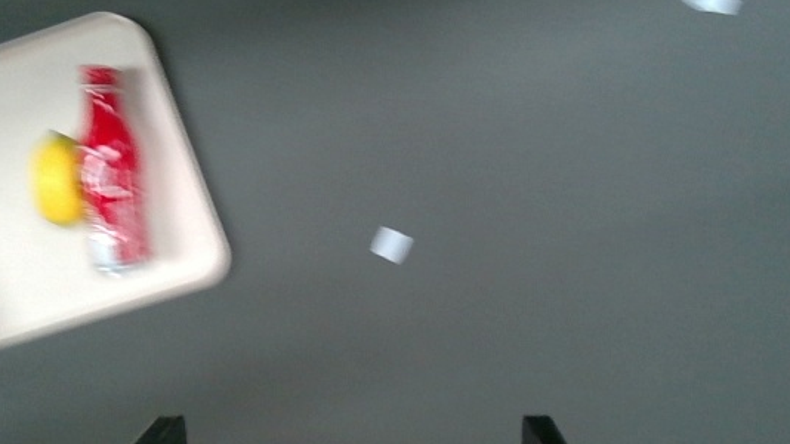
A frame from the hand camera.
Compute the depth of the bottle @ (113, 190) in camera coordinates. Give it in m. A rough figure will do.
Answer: It's 0.52 meters away.
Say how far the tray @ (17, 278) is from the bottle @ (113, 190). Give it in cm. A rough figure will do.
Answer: 16 centimeters or so.
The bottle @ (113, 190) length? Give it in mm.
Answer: I'd put the bottle @ (113, 190) at 196 millimeters.
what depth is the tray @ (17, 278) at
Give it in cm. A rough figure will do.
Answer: Its depth is about 57 centimeters.
